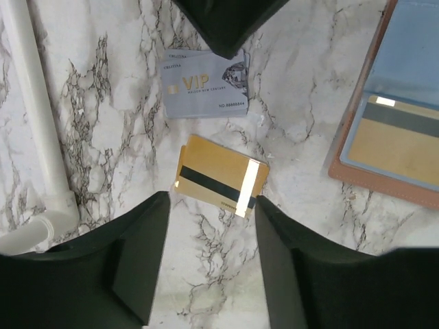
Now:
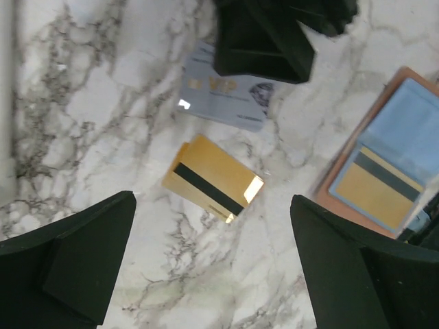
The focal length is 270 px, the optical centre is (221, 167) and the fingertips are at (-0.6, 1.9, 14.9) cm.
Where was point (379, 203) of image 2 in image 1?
[415, 158]
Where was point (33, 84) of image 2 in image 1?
[68, 131]
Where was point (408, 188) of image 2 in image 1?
out of view
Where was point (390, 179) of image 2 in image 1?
[423, 125]
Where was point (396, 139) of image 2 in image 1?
[416, 71]
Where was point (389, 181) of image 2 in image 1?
[422, 128]
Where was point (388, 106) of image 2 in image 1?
[388, 34]
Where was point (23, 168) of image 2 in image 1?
[78, 198]
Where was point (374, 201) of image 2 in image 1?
[407, 157]
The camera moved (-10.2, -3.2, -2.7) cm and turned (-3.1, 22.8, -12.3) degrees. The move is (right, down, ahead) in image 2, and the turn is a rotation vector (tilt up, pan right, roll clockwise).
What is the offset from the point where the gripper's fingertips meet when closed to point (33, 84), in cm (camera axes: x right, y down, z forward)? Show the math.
In image 1: (68, 131)
Lens distortion: small
Without the rotation = (68, 131) rotated by (3.1, -22.8, 12.3) degrees = (-111, 37)
Parallax in x = -111 - 33 = -144 px
Pixels from centre = -111 - 221 = -332 px
Depth = (focal length * move right - pixels from centre * move ahead) / parallax = (270 * (-10.2) - (-332) * (-2.7)) / (-144) = (-2754 - 896.4) / (-144) = -3650.4 / (-144) = 25.4 cm
Right of the camera: about -18.0 cm
Down from the camera: about -7.9 cm
Offset = (right, down, depth) - fingertips = (-18.0, -7.9, 25.4) - (-0.6, 1.9, 14.9) = (-17.4, -9.8, 10.5) cm
If I closed now, would that point be between the fingertips? no
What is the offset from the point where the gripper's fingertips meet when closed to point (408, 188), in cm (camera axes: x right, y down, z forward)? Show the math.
In image 1: out of view, so can't triangulate
Estimated depth: about 28.1 cm
Right of the camera: about 19.8 cm
Down from the camera: about 2.2 cm
Offset = (right, down, depth) - fingertips = (19.8, 2.2, 28.1) - (-0.6, 1.9, 14.9) = (20.4, 0.3, 13.2) cm
If I closed now, would that point be between the fingertips? no
